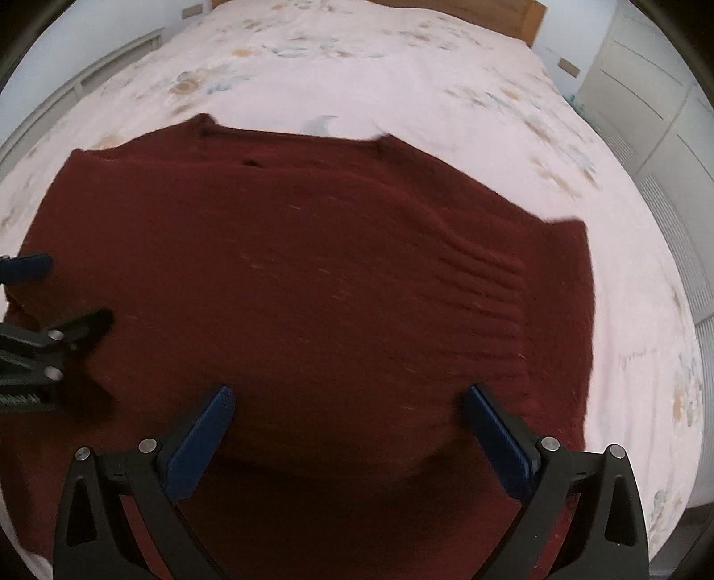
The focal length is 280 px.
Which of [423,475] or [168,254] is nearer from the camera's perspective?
[423,475]

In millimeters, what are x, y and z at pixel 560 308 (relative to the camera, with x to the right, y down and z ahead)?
(132, 2, 139)

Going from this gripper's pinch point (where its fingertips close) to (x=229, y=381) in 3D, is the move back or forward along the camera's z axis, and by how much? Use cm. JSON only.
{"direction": "back", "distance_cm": 1.9}

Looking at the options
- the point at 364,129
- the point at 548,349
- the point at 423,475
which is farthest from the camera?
the point at 364,129

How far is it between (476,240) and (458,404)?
98 mm

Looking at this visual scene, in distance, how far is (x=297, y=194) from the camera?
157 millimetres

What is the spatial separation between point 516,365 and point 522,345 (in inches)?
0.50

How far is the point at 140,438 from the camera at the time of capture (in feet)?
0.30

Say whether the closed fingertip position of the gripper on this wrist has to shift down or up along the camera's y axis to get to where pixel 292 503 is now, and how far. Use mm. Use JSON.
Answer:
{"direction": "down", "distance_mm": 47}

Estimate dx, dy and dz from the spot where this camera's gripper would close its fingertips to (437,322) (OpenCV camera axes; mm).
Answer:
(40, -28, 2)

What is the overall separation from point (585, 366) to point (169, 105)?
0.51 m

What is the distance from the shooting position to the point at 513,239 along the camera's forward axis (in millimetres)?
159

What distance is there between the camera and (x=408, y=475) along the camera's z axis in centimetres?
10.1

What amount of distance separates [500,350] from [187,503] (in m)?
0.17

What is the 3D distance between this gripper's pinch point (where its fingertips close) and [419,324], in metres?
0.04

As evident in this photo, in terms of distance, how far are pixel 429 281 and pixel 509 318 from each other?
0.05 metres

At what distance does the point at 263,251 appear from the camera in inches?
5.45

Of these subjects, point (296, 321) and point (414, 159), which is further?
point (414, 159)

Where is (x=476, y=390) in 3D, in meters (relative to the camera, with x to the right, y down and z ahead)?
(0.054, 0.037, 0.107)

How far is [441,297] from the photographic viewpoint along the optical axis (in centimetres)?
13.7

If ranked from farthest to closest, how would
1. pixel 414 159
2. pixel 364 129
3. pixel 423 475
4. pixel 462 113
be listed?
pixel 462 113
pixel 364 129
pixel 414 159
pixel 423 475

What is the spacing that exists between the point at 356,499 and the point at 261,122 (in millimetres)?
290

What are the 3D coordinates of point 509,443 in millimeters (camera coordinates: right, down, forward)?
(52, 46, 72)

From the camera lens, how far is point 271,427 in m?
0.10

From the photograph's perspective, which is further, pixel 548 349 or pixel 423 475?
pixel 548 349

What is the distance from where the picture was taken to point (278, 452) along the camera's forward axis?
3.95 inches

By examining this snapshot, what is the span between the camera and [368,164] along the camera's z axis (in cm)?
17.7
